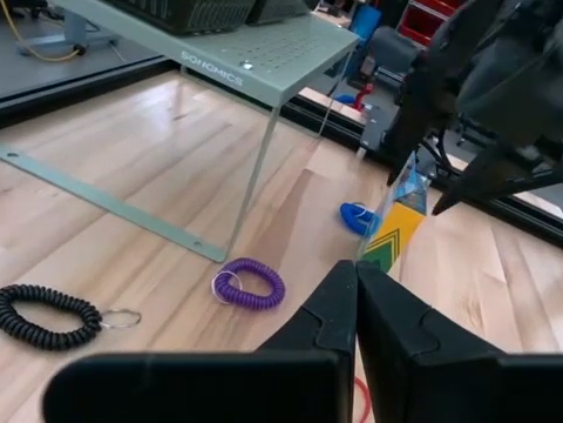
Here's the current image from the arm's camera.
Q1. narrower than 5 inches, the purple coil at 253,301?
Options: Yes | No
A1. Yes

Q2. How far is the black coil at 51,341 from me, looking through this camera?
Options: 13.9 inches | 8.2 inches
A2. 8.2 inches

